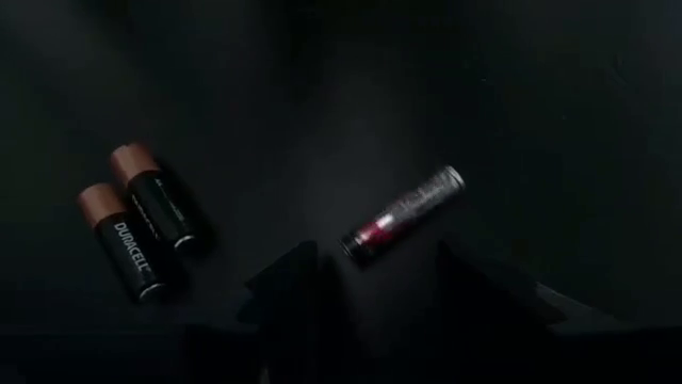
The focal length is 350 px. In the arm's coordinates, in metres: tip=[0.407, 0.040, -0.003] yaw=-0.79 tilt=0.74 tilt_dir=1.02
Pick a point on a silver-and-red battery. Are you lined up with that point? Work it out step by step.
Silver-and-red battery: at (405, 213)
Spot straight below the gripper: (376, 251)
Error right in the image: about 0.009 m
Error up in the image: about 0.011 m
Image right, in the arm's axes = (cos(yaw), sin(yaw)) = (cos(-0.79), sin(-0.79)) = (0.704, -0.710)
Image up, in the arm's axes = (-sin(yaw), cos(yaw)) = (0.710, 0.704)
Move = error right * image right + error up * image up = 0.009 * (0.704, -0.710) + 0.011 * (0.710, 0.704) = (0.014, 0.001) m
Target = tip + move = (0.407, 0.040) + (0.014, 0.001) = (0.421, 0.041) m
Length of the move = sqrt(0.014^2 + 0.001^2) = 0.014 m
Lined up (within 0.02 m)? 0.014 < 0.02, so yes
